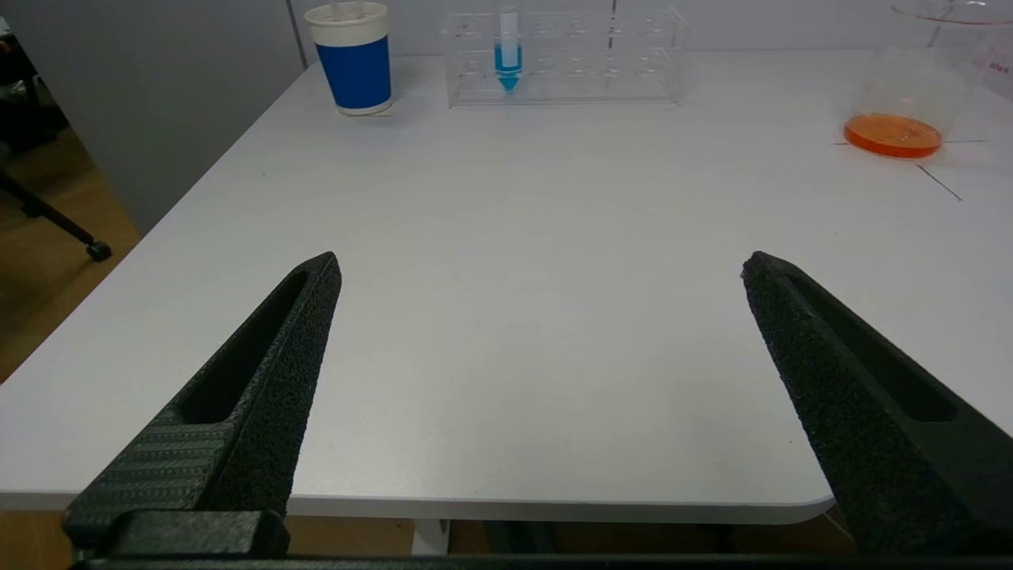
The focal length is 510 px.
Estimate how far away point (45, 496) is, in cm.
22.8
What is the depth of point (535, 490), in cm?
21.9
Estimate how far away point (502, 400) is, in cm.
25.5
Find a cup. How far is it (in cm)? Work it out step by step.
Location: (350, 40)
Edge pixels: (320, 62), (389, 56)
Size in the image = √((389 - 320)² + (62 - 56)²) = 69 px
True size ≈ 6.7 cm
Distance from the camera = focal length · true size / size in the image = 510 · 6.7 / 69 = 49.5 cm
